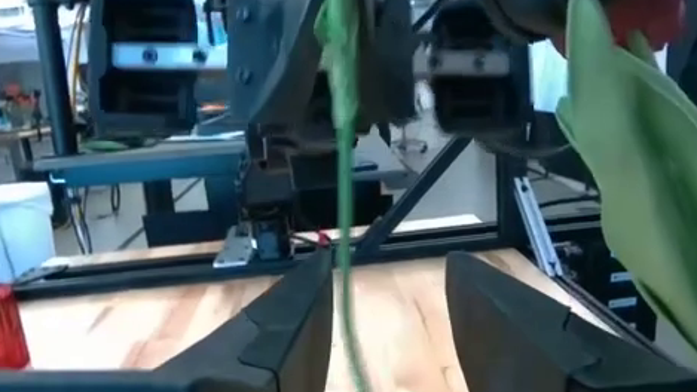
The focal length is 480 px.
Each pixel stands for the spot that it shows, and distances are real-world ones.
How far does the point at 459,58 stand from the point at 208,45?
0.108 metres

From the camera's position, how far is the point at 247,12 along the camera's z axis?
18.0 centimetres

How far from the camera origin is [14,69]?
15.061 feet

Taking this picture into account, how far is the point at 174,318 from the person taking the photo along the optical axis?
0.592 metres

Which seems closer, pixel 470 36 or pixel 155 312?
pixel 470 36

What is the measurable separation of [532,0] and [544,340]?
0.256 feet

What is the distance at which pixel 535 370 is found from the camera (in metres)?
0.066

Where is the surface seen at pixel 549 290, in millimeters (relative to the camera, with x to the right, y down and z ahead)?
(245, 115, 589)

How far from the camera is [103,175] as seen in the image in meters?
1.011

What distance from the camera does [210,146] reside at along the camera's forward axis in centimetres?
105.0

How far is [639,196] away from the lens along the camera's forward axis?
10.9 centimetres

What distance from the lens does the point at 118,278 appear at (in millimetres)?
691

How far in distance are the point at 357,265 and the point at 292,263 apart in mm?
95

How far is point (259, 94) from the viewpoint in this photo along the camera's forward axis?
176mm

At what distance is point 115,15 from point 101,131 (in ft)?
0.159

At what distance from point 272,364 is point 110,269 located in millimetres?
760

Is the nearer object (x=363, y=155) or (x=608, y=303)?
(x=608, y=303)

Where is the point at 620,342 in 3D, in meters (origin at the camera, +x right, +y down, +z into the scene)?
(0.037, 0.020, 0.066)

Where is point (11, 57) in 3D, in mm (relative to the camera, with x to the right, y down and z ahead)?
(-3260, -1343, 4567)

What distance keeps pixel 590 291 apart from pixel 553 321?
752mm

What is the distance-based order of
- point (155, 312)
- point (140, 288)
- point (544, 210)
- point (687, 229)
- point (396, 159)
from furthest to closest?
point (396, 159) > point (544, 210) > point (140, 288) > point (155, 312) > point (687, 229)

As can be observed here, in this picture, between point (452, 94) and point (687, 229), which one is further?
point (452, 94)

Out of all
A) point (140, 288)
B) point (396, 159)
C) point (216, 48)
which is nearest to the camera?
point (216, 48)
